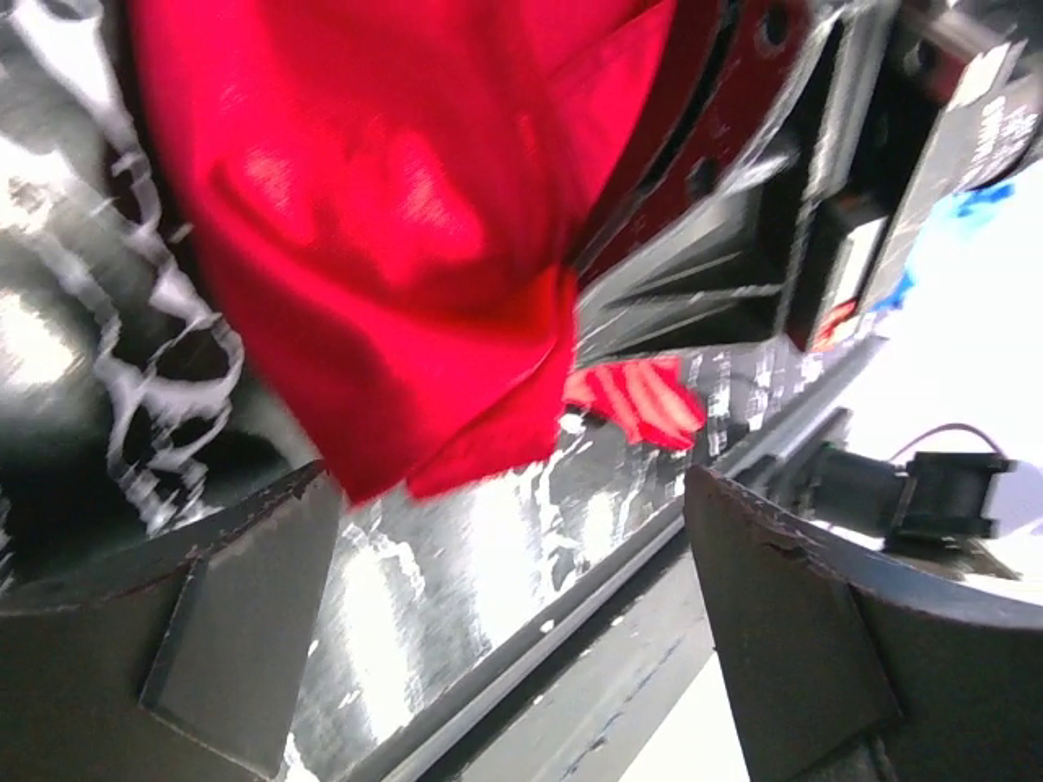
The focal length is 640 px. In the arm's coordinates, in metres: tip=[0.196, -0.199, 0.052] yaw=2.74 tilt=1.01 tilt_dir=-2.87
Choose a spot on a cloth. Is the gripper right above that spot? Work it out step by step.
Cloth: pixel (388, 166)
Where the gripper would land: (392, 435)
Gap right in the image ≈ -0.006 m
Gap up in the image ≈ 0.069 m
Image right, in the arm's axes = (cos(yaw), sin(yaw)) = (cos(2.74), sin(2.74)) = (-0.920, 0.391)
Image up, in the arm's axes = (-sin(yaw), cos(yaw)) = (-0.391, -0.920)
Move = gap right × image right + gap up × image up = -0.006 × (-0.920, 0.391) + 0.069 × (-0.391, -0.920) = (-0.021, -0.066) m
Target = tip + move = (0.196, -0.199) + (-0.021, -0.066) = (0.175, -0.265) m
Length of the move = √((-0.021)² + (-0.066)²) = 0.069 m
Lined up (within 0.02 m)? 0.069 ≥ 0.02, so no
